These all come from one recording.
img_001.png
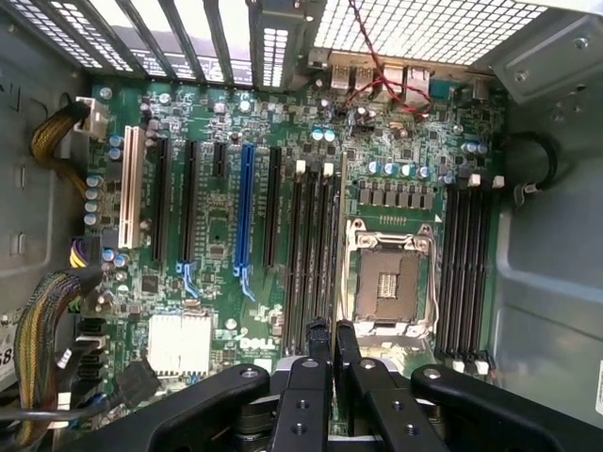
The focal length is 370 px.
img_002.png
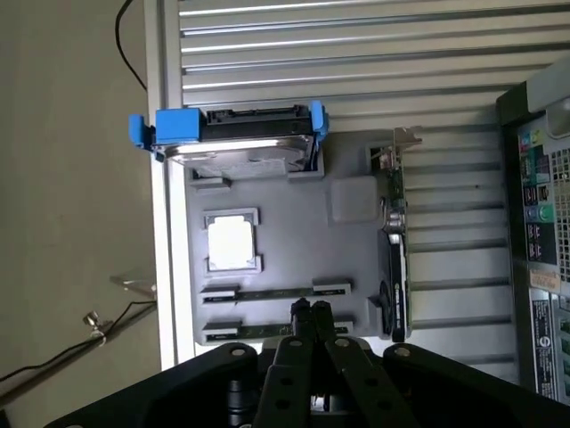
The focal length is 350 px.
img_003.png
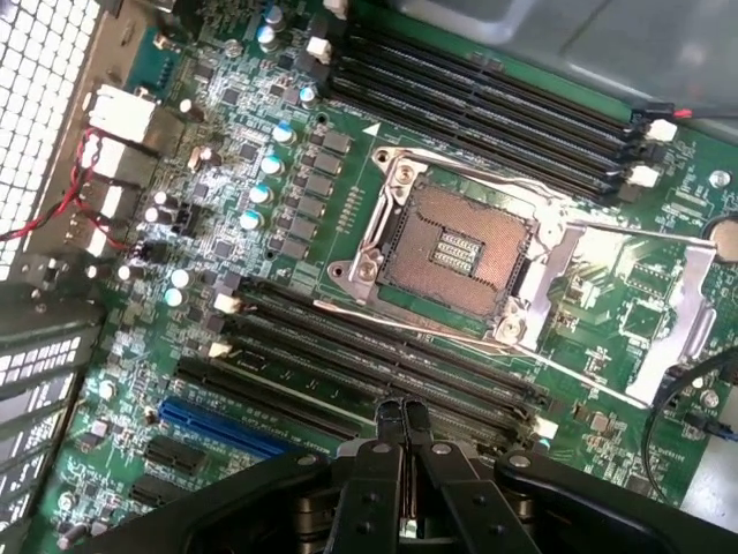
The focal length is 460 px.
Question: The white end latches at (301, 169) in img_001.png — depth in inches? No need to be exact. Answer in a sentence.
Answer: The estimated depth of the white end latches at (301, 169) in img_001.png from the camera is 10 inches.

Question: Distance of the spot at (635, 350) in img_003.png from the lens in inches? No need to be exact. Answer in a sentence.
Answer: The camera is separated from the spot at (635, 350) in img_003.png by 8 inches.

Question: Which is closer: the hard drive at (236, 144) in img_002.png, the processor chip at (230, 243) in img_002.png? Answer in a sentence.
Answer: The nearer to the camera, of the hard drive at (236, 144) in img_002.png and the processor chip at (230, 243) in img_002.png, is the hard drive.

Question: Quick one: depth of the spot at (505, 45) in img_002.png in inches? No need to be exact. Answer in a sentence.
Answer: The distance between the lens and the spot at (505, 45) in img_002.png is 14 inches.

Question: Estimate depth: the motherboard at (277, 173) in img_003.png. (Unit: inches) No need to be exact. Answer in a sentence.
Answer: The camera sees the motherboard at (277, 173) in img_003.png at a depth of 8 inches.

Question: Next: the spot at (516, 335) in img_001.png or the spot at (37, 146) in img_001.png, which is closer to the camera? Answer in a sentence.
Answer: Of the spot at (516, 335) in img_001.png and the spot at (37, 146) in img_001.png, the camera is closer to the spot at (37, 146) in img_001.png.

